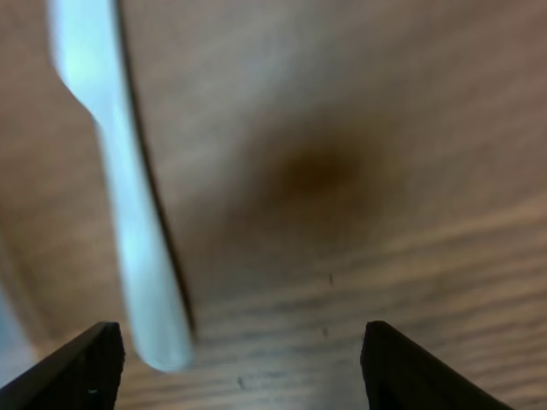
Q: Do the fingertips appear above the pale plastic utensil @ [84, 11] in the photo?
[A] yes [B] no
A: B
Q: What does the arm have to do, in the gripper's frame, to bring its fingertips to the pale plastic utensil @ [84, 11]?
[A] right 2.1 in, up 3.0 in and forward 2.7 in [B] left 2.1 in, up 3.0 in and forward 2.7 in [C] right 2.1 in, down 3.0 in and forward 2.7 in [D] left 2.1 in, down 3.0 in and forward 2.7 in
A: B
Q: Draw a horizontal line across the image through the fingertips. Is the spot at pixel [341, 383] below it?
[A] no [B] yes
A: B
